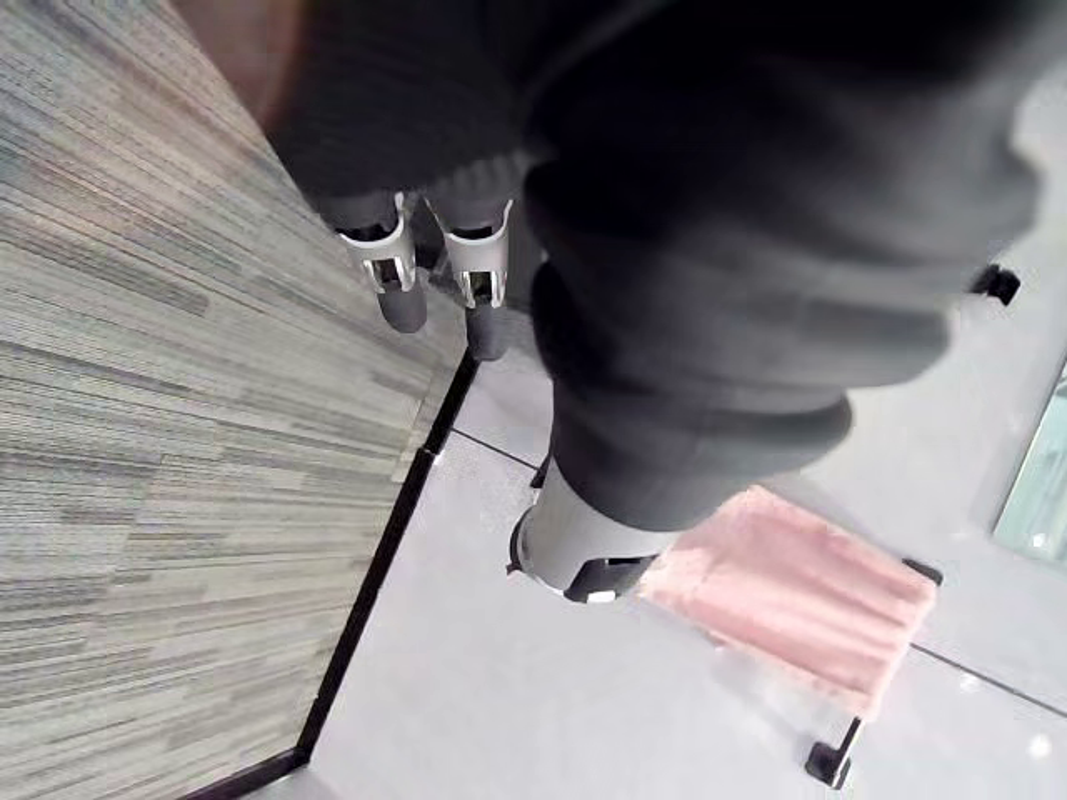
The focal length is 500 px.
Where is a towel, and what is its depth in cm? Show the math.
Location: (772, 579)
Edge pixels: (755, 654), (827, 523)
Size in pixels = √((827 - 755)² + (654 - 523)²) = 149 px
Physical size ≈ 24.8 cm
Depth = focal length · physical size / size in pixels = 500 · 24.8 / 149 = 83.2 cm
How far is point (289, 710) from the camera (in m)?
1.144
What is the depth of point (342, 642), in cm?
120.0
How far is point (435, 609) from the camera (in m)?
1.123
